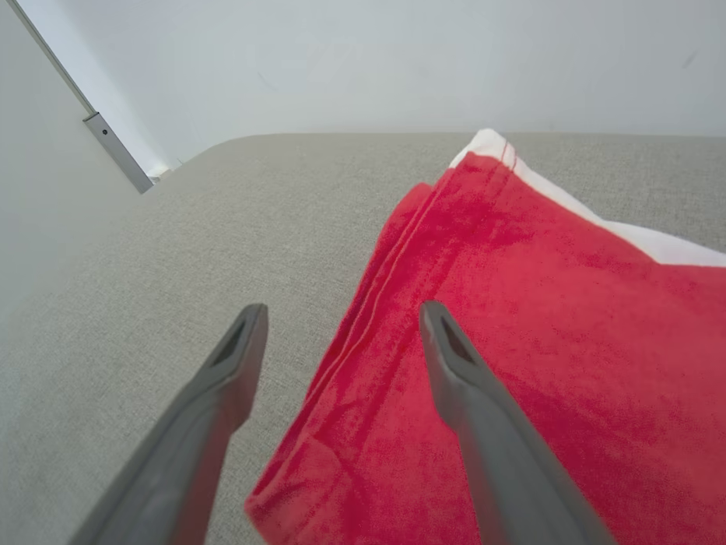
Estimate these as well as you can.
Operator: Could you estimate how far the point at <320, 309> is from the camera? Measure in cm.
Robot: 25.1 centimetres from the camera.
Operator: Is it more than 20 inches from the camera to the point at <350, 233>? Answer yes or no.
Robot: no
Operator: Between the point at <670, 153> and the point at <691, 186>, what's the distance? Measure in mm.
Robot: Best guess: 51 millimetres.
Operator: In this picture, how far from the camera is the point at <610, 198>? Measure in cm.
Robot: About 25.2 centimetres.
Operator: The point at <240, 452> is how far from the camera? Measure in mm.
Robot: About 193 millimetres.
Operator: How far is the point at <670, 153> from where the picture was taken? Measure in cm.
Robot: 27.9 centimetres or so.
